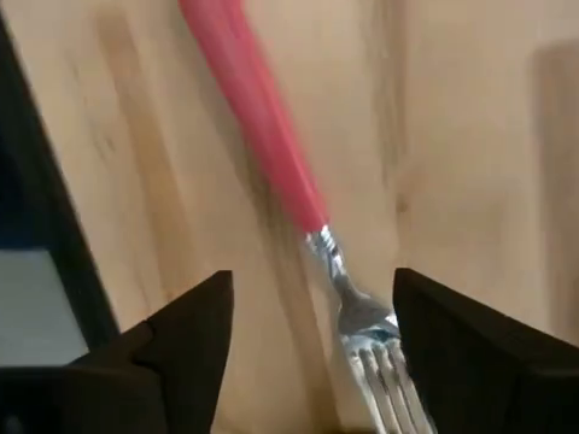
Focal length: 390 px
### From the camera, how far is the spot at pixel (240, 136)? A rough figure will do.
It's about 140 mm away.

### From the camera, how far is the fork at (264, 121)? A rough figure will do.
It's about 128 mm away.

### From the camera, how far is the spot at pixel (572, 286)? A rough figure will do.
It's about 139 mm away.

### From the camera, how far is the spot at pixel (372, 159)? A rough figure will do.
It's about 137 mm away.

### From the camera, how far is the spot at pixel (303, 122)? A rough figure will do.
It's about 136 mm away.

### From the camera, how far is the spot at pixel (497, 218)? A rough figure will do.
It's about 136 mm away.

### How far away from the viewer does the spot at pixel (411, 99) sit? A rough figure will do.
About 129 mm from the camera.

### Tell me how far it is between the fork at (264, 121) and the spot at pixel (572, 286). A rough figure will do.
122 mm

